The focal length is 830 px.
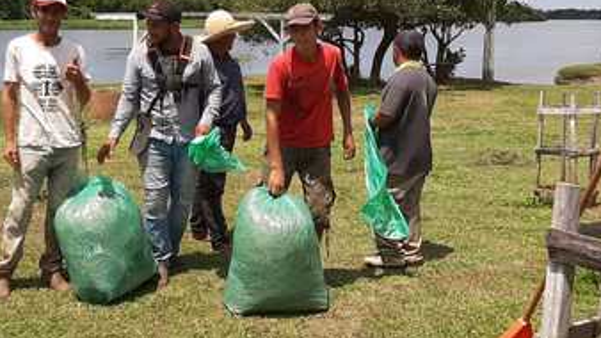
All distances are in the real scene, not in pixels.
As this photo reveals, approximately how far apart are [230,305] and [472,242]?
2.72 metres

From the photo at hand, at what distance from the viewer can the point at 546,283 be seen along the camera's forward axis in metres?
3.58

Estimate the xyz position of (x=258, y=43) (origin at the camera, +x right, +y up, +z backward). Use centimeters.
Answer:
(-141, 423, -2796)

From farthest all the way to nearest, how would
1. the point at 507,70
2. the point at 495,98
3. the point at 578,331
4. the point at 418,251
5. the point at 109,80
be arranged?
the point at 507,70 → the point at 109,80 → the point at 495,98 → the point at 418,251 → the point at 578,331

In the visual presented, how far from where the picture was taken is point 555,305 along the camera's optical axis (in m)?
3.53

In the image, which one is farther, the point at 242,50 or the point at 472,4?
the point at 242,50

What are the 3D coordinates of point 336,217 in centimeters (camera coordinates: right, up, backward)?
(34, -47, -804)

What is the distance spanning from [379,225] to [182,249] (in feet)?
5.56

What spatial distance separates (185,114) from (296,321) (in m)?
1.52

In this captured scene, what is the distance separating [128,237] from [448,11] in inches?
819

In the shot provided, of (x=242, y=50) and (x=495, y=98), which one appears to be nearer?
(x=495, y=98)

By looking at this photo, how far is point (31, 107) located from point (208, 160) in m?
1.19

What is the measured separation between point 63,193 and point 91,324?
0.95 m

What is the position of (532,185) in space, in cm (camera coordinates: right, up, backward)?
(268, -19, -995)

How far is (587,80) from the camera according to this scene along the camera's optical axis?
30188 mm

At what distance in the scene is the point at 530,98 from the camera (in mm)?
21838

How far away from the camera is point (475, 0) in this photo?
85.2 feet

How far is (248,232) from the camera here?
16.9 ft

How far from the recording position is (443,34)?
92.2 feet

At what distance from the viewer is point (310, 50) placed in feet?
17.7

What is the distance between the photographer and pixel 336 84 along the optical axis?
18.5 feet

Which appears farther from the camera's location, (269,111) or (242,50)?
(242,50)

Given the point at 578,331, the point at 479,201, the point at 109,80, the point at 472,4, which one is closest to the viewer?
the point at 578,331
